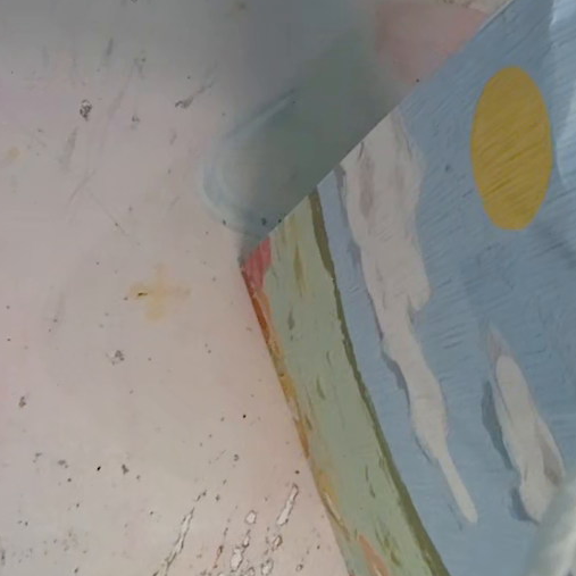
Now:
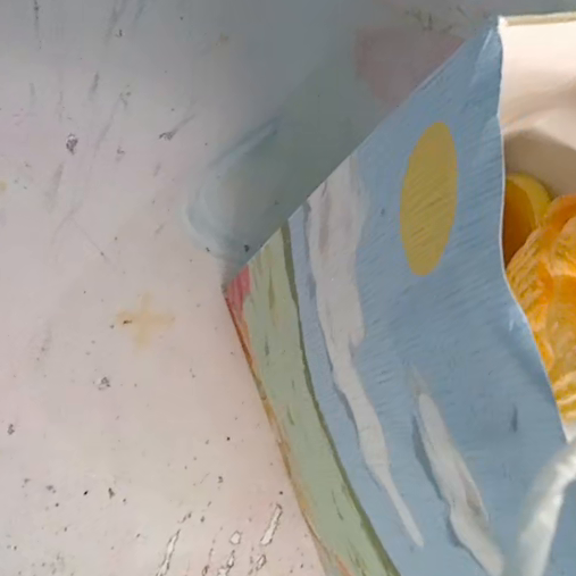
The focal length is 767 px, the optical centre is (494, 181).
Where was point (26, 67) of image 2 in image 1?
[39, 30]
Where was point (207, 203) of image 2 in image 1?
[223, 175]
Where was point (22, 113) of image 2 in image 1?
[34, 77]
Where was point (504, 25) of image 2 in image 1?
out of view
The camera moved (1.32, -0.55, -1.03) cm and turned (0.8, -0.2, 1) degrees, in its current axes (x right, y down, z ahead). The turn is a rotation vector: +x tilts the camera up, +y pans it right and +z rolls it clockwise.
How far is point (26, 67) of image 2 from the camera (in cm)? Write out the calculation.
Same point in image 1: (39, 30)
Lens distortion: small, but non-square pixels can throw off triangulation
Depth by eye: about 36.4 cm
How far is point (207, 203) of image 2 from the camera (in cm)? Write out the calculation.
Same point in image 1: (223, 175)
Lens distortion: small
With the camera's turn undone = (223, 175) rotated by (-0.8, 0.2, -1) degrees = (226, 190)
Shift in x = 226 - 207 = 19 px
Pixels from centre = 226 - 494 = -268 px
Depth = (focal length * move right - pixels from centre * move ahead) / shift = (767 * 1.32 - (-268) * (-1.03)) / 19 = (1012.44 - 276.04) / 19 = 736.4 / 19 = 38.8 cm
